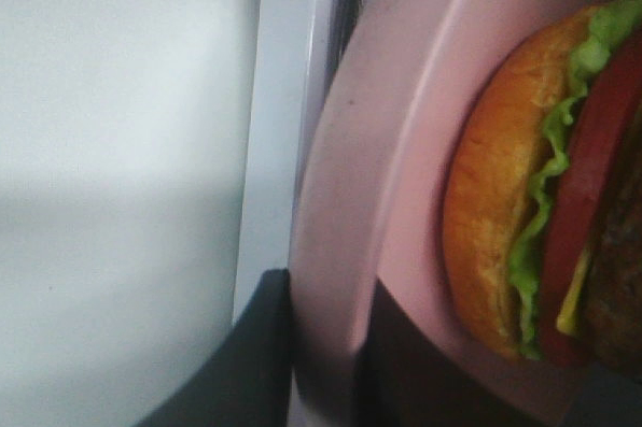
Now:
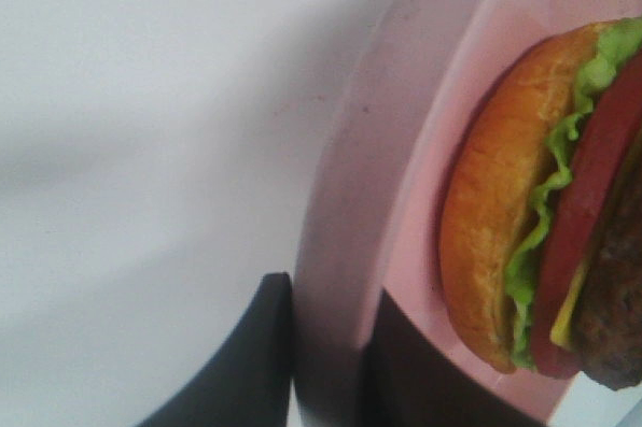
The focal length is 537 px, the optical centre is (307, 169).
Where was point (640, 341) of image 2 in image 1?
moved
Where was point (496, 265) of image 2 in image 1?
moved
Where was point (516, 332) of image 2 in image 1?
moved
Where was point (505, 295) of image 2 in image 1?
moved
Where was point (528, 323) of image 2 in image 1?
moved
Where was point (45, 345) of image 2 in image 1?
out of view
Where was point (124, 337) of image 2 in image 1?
out of view
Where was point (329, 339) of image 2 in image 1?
moved
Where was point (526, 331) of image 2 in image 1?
moved
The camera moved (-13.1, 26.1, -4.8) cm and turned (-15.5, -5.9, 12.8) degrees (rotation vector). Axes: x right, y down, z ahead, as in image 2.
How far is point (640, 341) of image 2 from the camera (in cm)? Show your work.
Same point in image 1: it moved, so can't triangulate
Depth ~ 12.0 cm
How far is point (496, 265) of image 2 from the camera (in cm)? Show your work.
Same point in image 1: it moved, so can't triangulate
Depth ~ 14.1 cm
